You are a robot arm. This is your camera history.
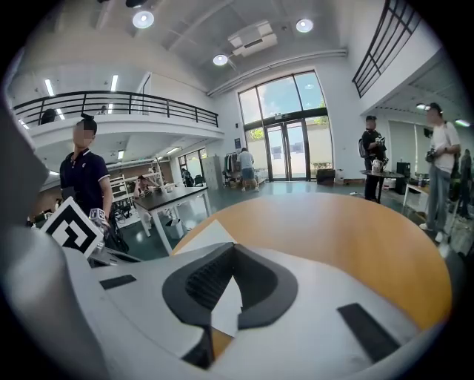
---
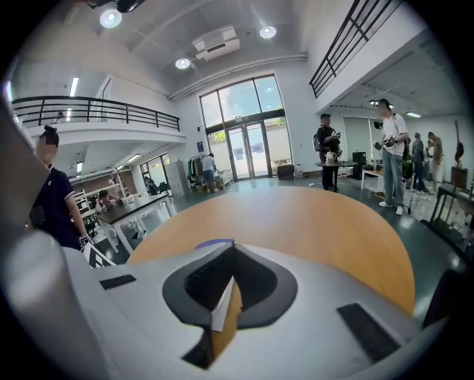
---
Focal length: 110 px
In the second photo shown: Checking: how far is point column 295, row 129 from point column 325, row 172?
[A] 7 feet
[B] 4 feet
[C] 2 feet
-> [A] 7 feet
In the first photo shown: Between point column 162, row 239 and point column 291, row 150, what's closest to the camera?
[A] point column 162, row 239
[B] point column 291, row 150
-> [A] point column 162, row 239
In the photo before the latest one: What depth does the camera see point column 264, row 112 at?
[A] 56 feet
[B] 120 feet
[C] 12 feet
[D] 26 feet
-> [C] 12 feet
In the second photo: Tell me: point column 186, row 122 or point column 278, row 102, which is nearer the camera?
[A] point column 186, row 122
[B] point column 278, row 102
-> [B] point column 278, row 102
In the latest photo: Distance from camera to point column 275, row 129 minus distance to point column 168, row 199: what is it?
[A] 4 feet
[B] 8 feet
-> [B] 8 feet
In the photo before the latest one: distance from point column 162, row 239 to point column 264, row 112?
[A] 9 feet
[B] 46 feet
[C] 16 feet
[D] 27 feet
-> [C] 16 feet
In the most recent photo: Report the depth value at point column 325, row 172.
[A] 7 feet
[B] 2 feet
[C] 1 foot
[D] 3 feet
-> [A] 7 feet
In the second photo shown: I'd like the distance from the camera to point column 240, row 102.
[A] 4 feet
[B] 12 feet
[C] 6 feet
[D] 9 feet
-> [B] 12 feet
